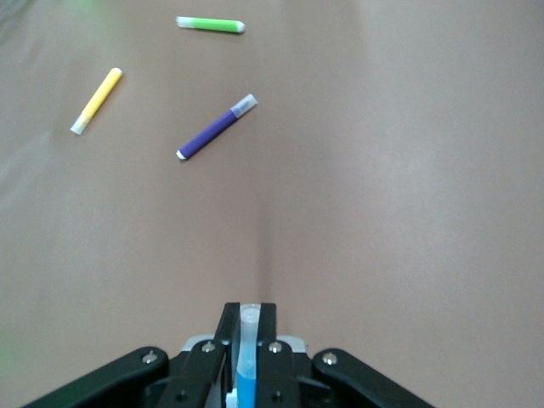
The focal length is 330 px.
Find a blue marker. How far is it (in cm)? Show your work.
Pixel: (248, 102)
Endpoints: (179, 157), (254, 98)
Size in the image = √((254 − 179)² + (157 − 98)²) = 95 px
Physical size ≈ 13.0 cm
Depth = focal length × physical size / size in the image = 330 × 13.0 / 95 = 45.2 cm
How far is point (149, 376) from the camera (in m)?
0.103
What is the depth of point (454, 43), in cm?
39.0
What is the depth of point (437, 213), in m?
0.333
